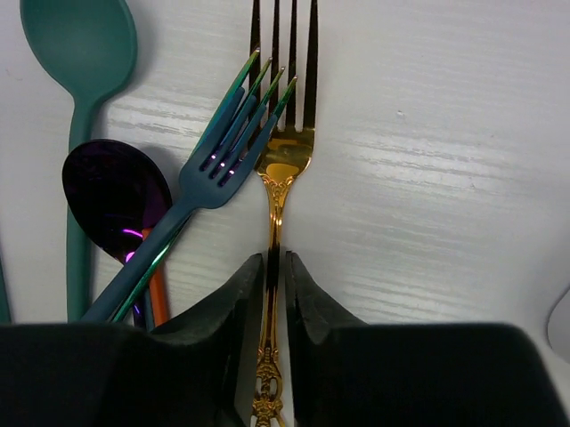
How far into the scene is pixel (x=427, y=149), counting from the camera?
144 millimeters

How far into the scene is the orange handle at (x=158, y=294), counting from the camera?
151 millimeters

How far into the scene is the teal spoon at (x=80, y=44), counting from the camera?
132 millimeters

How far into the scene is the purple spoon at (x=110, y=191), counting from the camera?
134 millimeters

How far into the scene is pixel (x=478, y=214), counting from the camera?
148 millimeters

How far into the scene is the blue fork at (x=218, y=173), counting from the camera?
140 millimeters

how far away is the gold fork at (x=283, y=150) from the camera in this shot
141 millimeters

